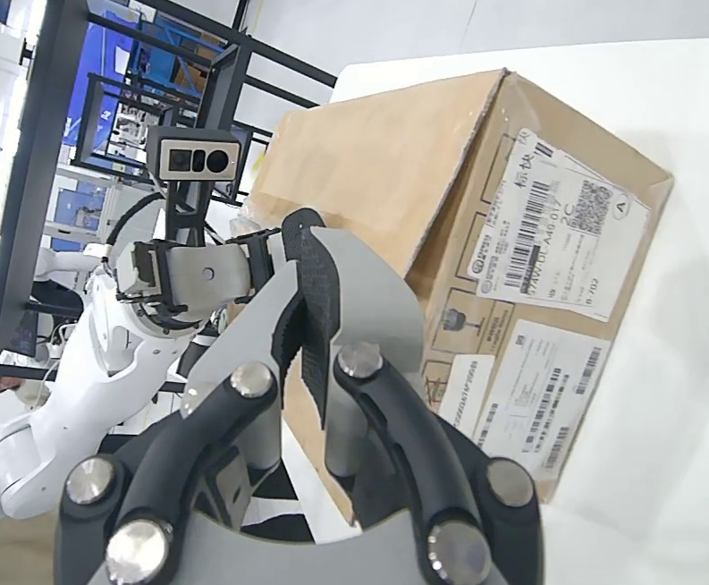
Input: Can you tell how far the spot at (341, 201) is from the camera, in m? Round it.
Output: 0.28 metres.
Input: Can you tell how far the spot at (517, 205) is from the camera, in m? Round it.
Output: 0.23 metres.
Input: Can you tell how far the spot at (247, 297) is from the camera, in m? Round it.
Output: 0.30 metres.
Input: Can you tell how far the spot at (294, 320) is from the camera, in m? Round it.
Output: 0.11 metres.
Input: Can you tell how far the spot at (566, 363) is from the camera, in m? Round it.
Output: 0.28 metres.
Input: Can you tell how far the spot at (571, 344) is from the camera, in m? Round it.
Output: 0.28 metres.
